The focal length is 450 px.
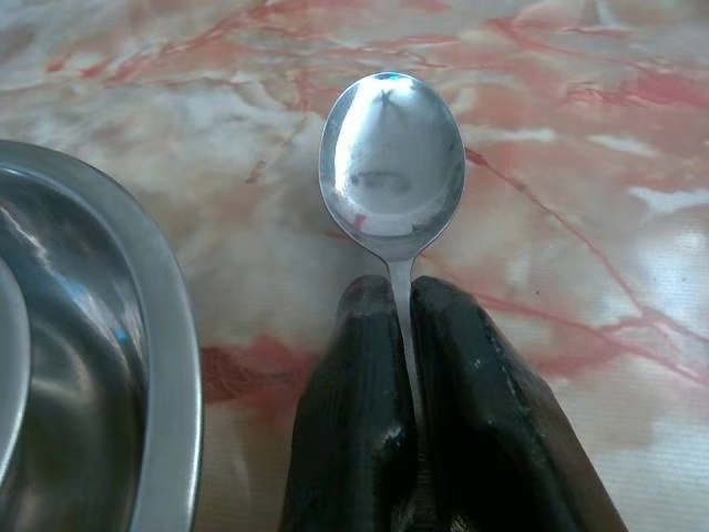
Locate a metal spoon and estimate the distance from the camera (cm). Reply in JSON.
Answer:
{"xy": [391, 155], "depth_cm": 13.6}

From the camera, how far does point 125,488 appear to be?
4.16 inches

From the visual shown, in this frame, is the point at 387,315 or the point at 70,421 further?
the point at 70,421

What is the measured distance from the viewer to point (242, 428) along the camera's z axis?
112 millimetres

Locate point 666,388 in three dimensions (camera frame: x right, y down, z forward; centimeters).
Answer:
(7.7, 3.2, 11.0)

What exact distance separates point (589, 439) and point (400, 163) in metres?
0.087

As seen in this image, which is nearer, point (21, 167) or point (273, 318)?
point (21, 167)

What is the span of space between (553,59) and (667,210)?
99mm

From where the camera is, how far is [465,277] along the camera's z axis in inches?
5.26

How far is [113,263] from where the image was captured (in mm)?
96

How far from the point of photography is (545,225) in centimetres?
14.4

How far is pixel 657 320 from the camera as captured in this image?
0.396ft

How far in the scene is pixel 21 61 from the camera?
0.245 meters

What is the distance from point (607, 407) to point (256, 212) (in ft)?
0.392

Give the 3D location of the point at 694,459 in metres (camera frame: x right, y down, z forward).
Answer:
(0.076, 0.044, 0.100)

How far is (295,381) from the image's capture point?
11.9 cm

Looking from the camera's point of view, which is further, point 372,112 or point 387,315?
point 372,112

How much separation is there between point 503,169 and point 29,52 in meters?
0.263
